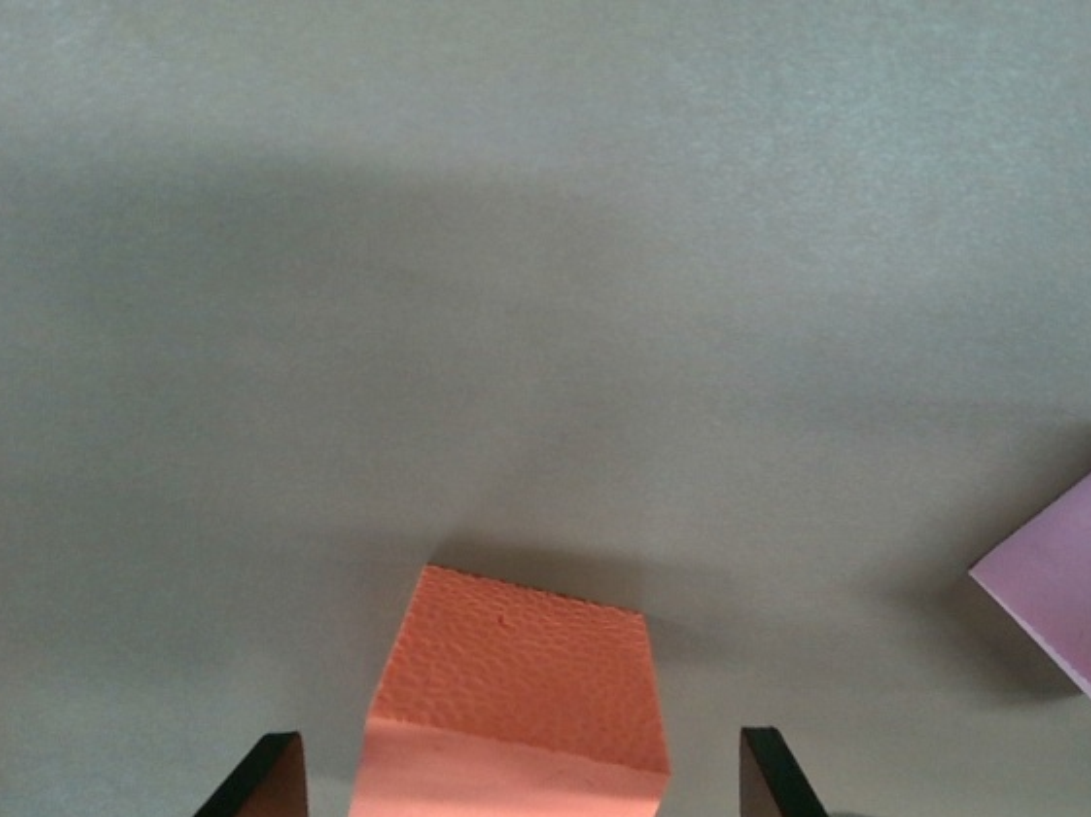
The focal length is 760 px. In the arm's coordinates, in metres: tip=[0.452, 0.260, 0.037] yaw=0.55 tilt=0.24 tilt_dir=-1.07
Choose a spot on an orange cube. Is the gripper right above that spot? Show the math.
Orange cube: pixel (506, 759)
Spot straight below the gripper: (523, 743)
Gap right in the image ≈ -0.002 m
Gap up in the image ≈ 0.010 m (as if seen from straight overhead; perspective puts the point's pixel below the landing spot)
Image right, in the arm's axes = (cos(yaw), sin(yaw)) = (cos(0.55), sin(0.55)) = (0.853, 0.523)
Image up, in the arm's axes = (-sin(yaw), cos(yaw)) = (-0.523, 0.853)
Move = gap right × image right + gap up × image up = -0.002 × (0.853, 0.523) + 0.010 × (-0.523, 0.853) = (-0.007, 0.007) m
New position = tip + move = (0.452, 0.260) + (-0.007, 0.007) = (0.445, 0.267) m
Distance to move = √((-0.007)² + 0.007²) = 0.010 m
Lined up (within 0.02 m)? 0.010 < 0.02, so yes
